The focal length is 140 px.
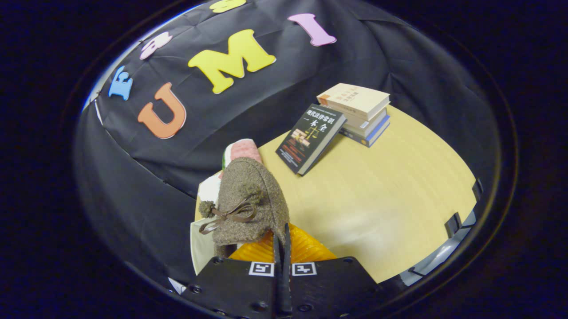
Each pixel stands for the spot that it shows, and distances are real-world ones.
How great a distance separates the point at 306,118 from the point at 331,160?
20.7 centimetres

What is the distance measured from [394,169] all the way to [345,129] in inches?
9.47

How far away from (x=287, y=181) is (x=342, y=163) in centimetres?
20.7

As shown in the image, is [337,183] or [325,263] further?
[337,183]

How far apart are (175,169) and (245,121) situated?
62.4cm

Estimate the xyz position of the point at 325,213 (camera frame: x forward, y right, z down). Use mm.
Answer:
(364, 105, 165)

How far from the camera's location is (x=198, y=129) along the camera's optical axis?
0.647 metres

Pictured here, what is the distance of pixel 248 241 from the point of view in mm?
94

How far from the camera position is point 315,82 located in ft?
2.068

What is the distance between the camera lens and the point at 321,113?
47.9 cm

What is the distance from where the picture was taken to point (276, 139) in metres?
0.690

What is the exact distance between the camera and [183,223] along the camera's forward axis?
2.514ft

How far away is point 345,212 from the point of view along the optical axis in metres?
0.339

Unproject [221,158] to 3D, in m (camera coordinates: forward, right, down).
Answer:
(0.807, -0.405, -0.025)

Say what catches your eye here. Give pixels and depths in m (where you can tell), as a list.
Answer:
- shoe (248, 199)
- table (399, 194): 0.290 m
- book (310, 138): 0.478 m
- box (202, 241): 0.313 m

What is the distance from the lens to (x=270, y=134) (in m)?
0.784

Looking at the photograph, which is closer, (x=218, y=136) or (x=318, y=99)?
(x=318, y=99)

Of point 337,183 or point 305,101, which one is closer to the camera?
point 337,183
